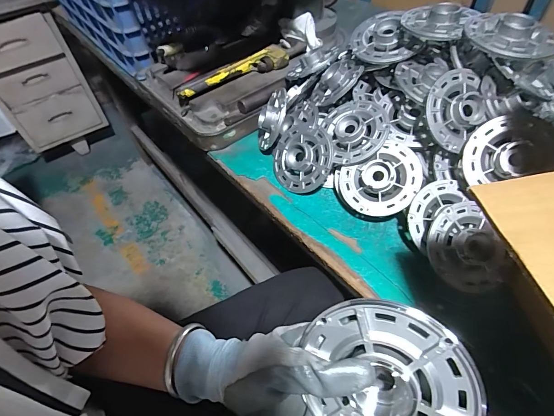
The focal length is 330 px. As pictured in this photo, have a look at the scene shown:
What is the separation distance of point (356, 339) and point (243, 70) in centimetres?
59.2

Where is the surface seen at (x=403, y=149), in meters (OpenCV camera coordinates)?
(0.180, -0.083, 0.470)

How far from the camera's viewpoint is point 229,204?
1592mm

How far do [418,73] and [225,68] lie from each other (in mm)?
358

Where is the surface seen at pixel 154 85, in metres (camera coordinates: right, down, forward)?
(-0.272, -0.272, 0.720)

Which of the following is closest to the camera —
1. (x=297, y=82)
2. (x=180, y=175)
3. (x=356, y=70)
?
(x=356, y=70)

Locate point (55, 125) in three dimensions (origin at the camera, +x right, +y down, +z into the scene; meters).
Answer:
(-1.049, -0.390, 1.533)

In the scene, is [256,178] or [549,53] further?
[256,178]

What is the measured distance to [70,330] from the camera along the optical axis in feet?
0.767

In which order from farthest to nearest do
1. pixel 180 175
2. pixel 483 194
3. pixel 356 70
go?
pixel 180 175 → pixel 356 70 → pixel 483 194

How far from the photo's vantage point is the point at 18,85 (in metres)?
1.351

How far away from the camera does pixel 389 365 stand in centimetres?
20.3

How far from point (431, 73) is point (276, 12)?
1.588 ft

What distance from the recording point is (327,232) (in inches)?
19.16

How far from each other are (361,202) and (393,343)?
0.291 m

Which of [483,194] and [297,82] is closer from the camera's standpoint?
[483,194]

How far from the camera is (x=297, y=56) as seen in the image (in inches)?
26.52

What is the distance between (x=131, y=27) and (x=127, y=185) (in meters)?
0.989

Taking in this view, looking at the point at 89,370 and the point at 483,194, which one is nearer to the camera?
the point at 483,194

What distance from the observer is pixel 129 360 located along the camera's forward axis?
0.283 metres

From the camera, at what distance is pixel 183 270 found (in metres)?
1.274

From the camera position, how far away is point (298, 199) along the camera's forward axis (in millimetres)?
531

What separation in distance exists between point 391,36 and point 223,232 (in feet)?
2.448
